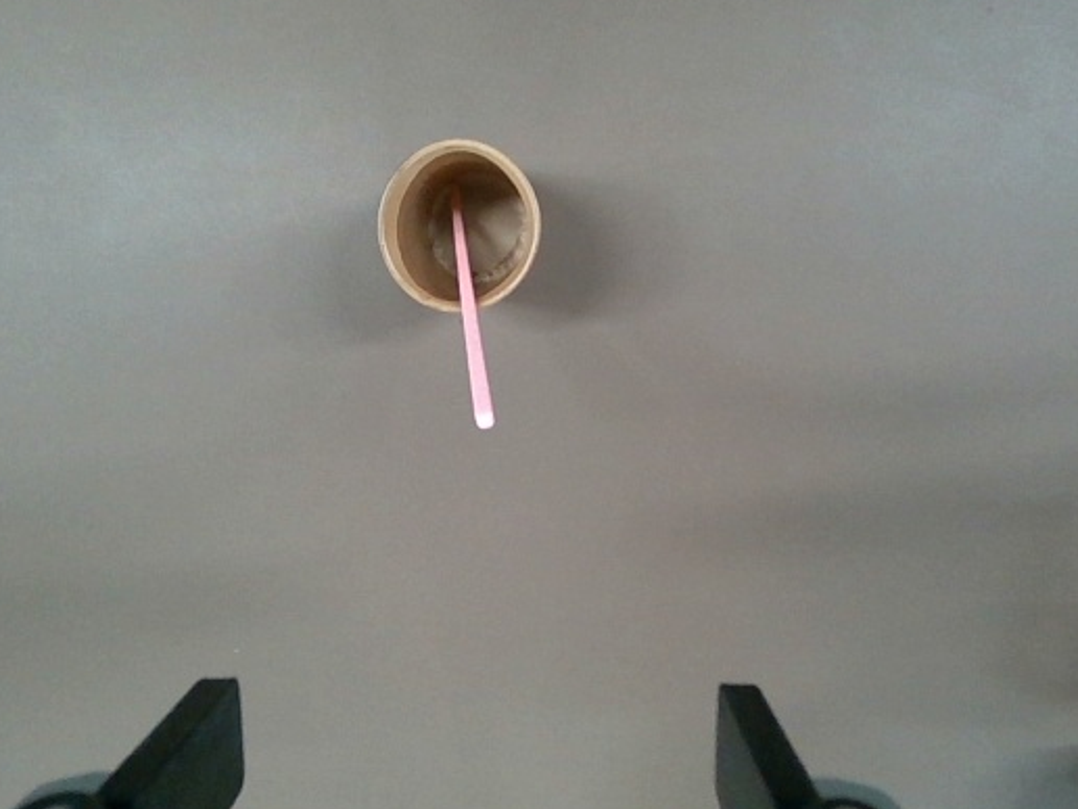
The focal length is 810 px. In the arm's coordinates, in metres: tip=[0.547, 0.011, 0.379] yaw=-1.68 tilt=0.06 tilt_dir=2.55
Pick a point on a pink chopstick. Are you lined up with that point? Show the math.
Pink chopstick: at (481, 398)
Going straight down, the gripper lands at: (533, 400)
Offset right in the image ≈ -0.018 m
Offset up in the image ≈ 0.032 m
Image right, in the arm's axes = (cos(yaw), sin(yaw)) = (cos(-1.68), sin(-1.68)) = (-0.109, -0.994)
Image up, in the arm's axes = (-sin(yaw), cos(yaw)) = (0.994, -0.109)
Move = offset right × image right + offset up × image up = -0.018 × (-0.109, -0.994) + 0.032 × (0.994, -0.109) = (0.034, 0.014) m
Goal = tip + move = (0.547, 0.011) + (0.034, 0.014) = (0.581, 0.025) m
Distance to move = √(0.034² + 0.014²) = 0.037 m
Lined up (within 0.02 m)? 0.037 ≥ 0.02, so no
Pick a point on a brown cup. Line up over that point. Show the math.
Brown cup: at (500, 205)
Going straight down, the gripper lands at: (533, 400)
Offset right in the image ≈ -0.019 m
Offset up in the image ≈ 0.126 m
Image right, in the arm's axes = (cos(yaw), sin(yaw)) = (cos(-1.68), sin(-1.68)) = (-0.109, -0.994)
Image up, in the arm's axes = (-sin(yaw), cos(yaw)) = (0.994, -0.109)
Move = offset right × image right + offset up × image up = -0.019 × (-0.109, -0.994) + 0.126 × (0.994, -0.109) = (0.127, 0.005) m
Goal = tip + move = (0.547, 0.011) + (0.127, 0.005) = (0.674, 0.016) m
Distance to move = √(0.127² + 0.005²) = 0.127 m
Lined up already (within 0.02 m)? 0.127 ≥ 0.02, so no
